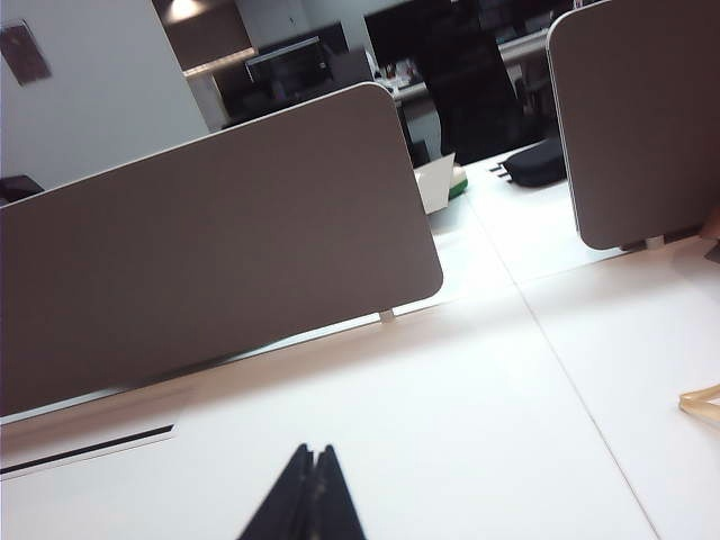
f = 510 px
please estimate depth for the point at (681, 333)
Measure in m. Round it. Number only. 0.58
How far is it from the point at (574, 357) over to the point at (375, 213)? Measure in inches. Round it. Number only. 13
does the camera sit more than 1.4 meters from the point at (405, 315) No.
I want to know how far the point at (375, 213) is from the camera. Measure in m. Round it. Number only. 0.73
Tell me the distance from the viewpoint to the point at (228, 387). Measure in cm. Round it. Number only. 78
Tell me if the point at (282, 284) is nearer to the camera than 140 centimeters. Yes.
